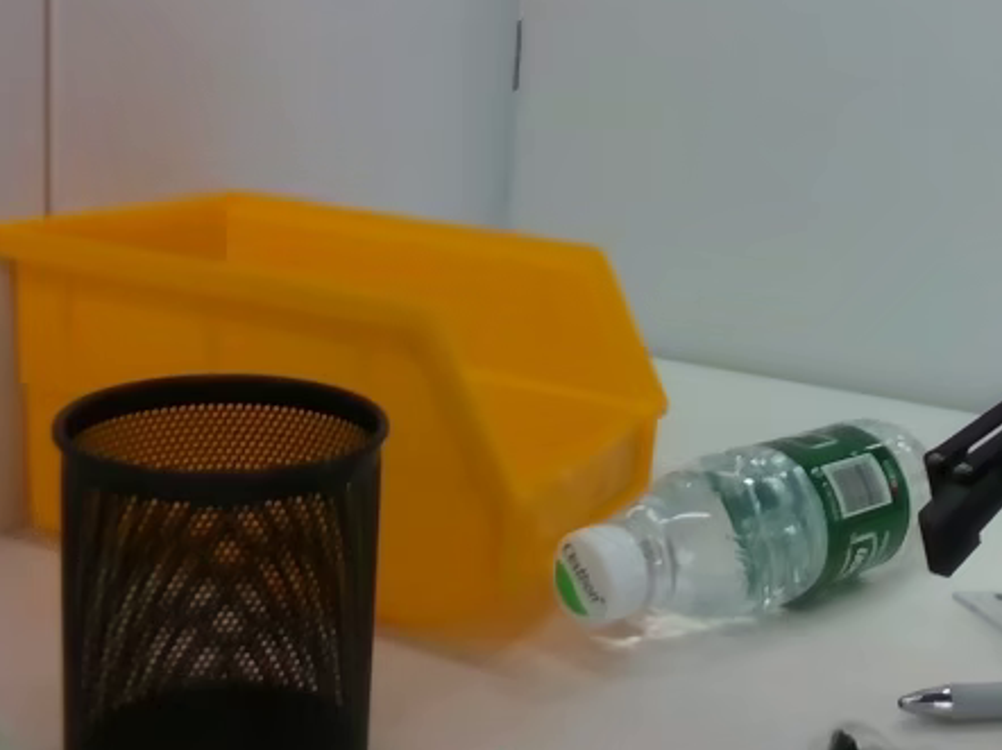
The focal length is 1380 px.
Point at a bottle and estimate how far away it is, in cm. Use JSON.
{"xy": [753, 526], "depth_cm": 48.5}
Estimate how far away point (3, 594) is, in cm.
47.6
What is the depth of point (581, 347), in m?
0.560
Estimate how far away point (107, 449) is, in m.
0.370
